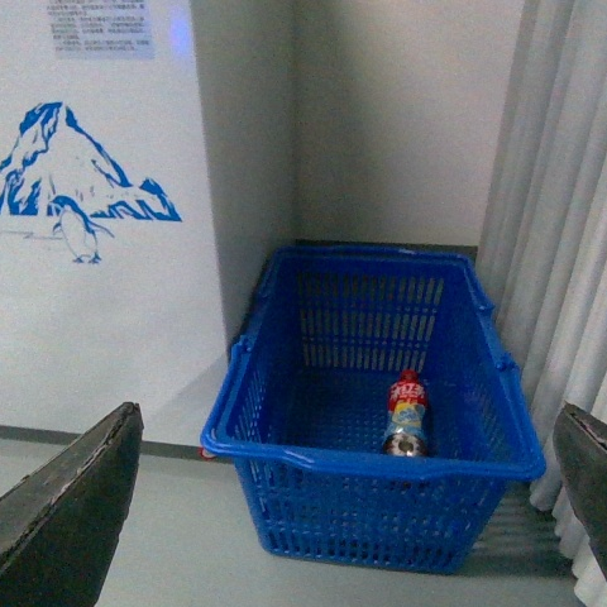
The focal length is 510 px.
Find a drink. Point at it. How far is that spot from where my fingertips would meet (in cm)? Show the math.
Where the fingertips would meet: pixel (342, 422), depth ≈ 10.0 cm
Drink: pixel (407, 404), depth ≈ 77.9 cm
Forward = object depth - fingertip depth = 77.9 - 10.0 = 67.9 cm
Right of the fingertips ≈ 15.5 cm
Down from the fingertips ≈ 12.4 cm
Distance = √(forward² + right² + down²) = √(67.9² + 15.5² + 12.4²) = 70.7 cm
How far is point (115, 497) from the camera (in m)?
0.09
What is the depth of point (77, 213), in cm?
55.4
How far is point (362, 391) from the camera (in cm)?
88.7
